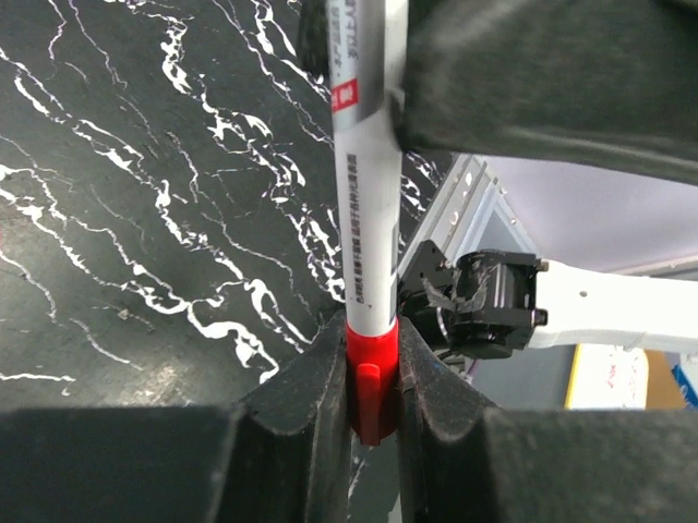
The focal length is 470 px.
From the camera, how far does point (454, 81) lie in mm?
56

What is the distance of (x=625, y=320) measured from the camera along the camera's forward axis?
34.8 centimetres

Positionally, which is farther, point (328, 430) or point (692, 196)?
point (692, 196)

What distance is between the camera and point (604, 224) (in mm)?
639

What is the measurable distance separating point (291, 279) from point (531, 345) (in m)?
0.21

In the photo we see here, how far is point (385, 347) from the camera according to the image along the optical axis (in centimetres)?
9.9

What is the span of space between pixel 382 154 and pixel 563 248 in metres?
0.71

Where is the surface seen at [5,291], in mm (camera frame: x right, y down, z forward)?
(-197, 17, 283)

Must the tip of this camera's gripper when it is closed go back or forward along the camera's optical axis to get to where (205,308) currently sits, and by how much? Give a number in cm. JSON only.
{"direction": "forward", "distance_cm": 20.7}

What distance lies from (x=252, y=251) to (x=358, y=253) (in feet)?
1.06

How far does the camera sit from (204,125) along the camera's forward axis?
39.0 cm

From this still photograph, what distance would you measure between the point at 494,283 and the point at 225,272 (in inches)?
8.41

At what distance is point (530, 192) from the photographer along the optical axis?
656 millimetres

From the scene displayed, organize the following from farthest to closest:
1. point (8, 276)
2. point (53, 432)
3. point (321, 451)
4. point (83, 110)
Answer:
point (83, 110) → point (8, 276) → point (321, 451) → point (53, 432)

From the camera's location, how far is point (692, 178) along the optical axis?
7.5cm

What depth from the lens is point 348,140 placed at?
6.7 cm

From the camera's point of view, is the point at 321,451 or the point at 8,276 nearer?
the point at 321,451

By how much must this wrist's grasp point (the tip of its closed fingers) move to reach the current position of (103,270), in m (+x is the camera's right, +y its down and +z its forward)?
(-0.168, -0.013, 0.169)

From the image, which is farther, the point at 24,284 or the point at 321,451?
the point at 24,284

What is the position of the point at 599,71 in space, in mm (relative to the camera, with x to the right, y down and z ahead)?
(35, -26, 63)

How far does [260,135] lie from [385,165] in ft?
1.24

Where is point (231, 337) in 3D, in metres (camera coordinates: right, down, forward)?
(-0.089, 0.058, 0.365)

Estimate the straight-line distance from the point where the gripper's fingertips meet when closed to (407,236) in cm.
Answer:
38.1

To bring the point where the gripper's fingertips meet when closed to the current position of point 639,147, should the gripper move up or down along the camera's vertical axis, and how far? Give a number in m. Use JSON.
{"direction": "up", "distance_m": 0.037}

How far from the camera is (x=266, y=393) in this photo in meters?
0.09

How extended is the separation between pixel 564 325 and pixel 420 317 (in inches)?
5.02

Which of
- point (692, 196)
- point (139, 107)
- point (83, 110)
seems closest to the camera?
point (83, 110)
